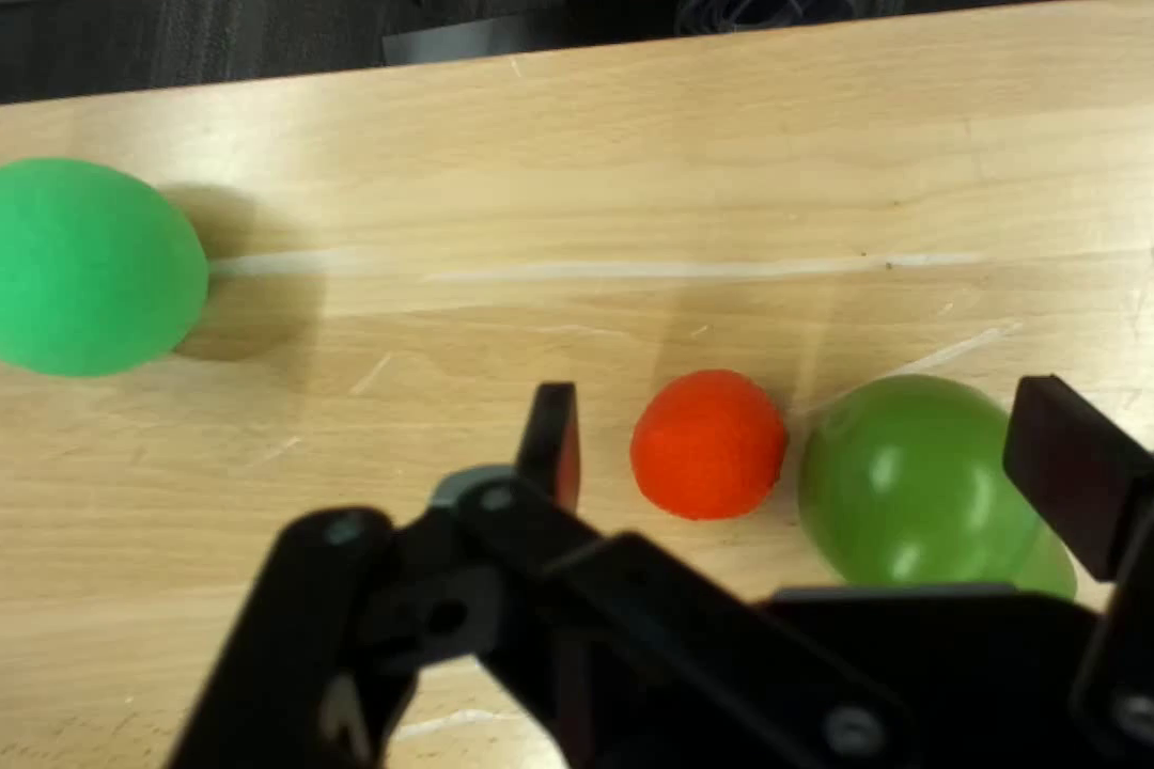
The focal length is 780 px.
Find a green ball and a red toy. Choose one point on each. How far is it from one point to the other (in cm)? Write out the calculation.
Green ball: pixel (92, 266), depth ≈ 20.2 cm
Red toy: pixel (707, 442), depth ≈ 21.0 cm
Gap in the image plane ≈ 16.5 cm
Depth gap = 21.0 − 20.2 = 0.8 cm
Total distance = √(gap in the image plane² + depth gap²) = √(16.5² + 0.8²) = 16.5 cm
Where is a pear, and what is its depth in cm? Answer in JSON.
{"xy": [921, 481], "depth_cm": 19.7}
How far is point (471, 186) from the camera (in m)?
0.25
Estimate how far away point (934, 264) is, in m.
0.24
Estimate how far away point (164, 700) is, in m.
0.27
